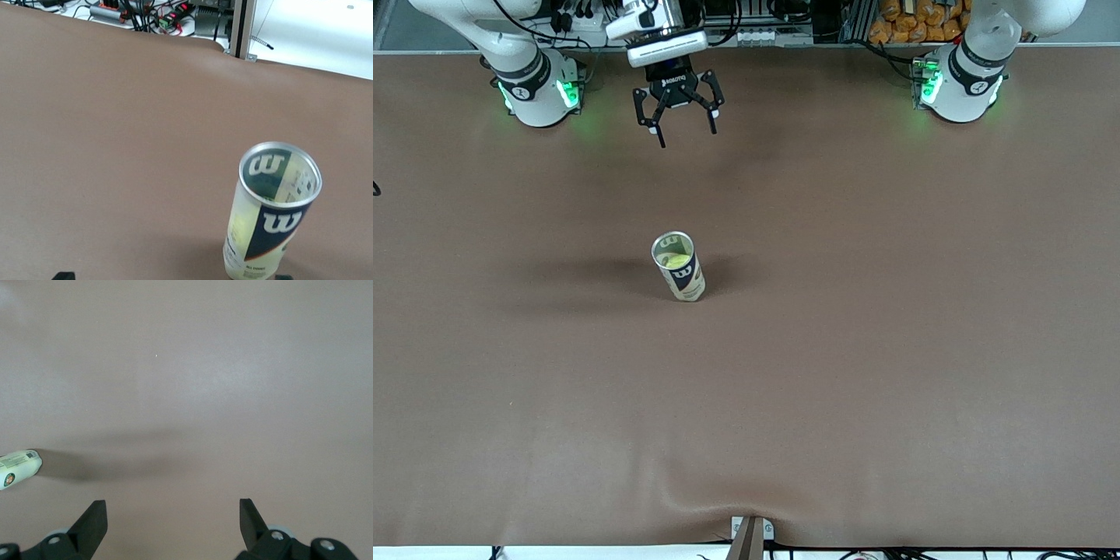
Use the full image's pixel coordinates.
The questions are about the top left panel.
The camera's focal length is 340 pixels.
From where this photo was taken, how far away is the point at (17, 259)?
~46.6 centimetres
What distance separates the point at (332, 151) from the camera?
~60.5 centimetres
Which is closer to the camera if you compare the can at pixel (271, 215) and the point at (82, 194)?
the can at pixel (271, 215)
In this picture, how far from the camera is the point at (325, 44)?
~87.3 centimetres
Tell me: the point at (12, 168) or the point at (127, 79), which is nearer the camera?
the point at (12, 168)
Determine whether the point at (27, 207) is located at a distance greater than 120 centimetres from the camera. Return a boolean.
false
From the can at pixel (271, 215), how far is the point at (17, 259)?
~36.9 centimetres
